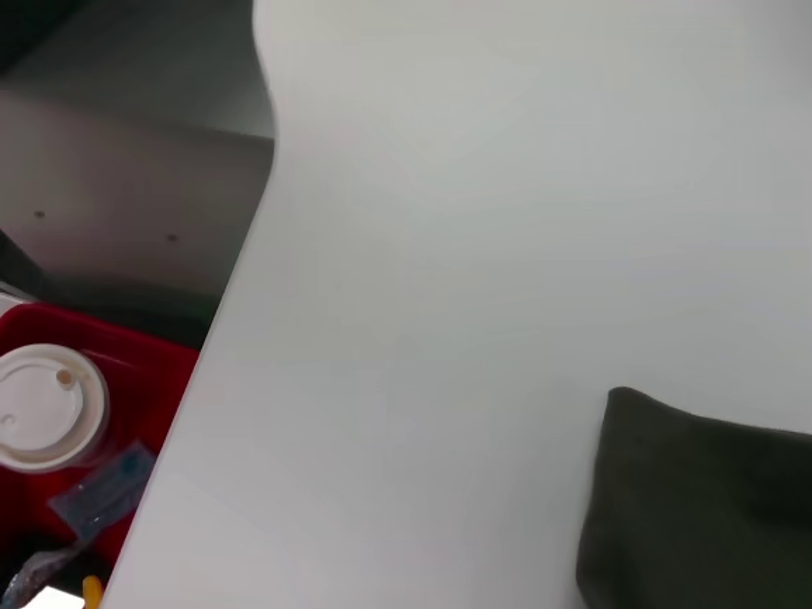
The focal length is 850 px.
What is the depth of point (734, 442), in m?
0.234
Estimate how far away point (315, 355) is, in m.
0.235
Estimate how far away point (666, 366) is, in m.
0.248
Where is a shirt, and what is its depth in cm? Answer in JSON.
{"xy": [745, 550], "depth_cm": 22.6}
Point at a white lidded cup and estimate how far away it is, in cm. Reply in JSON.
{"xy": [49, 408], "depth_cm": 56.2}
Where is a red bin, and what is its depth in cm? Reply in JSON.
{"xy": [84, 466], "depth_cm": 62.7}
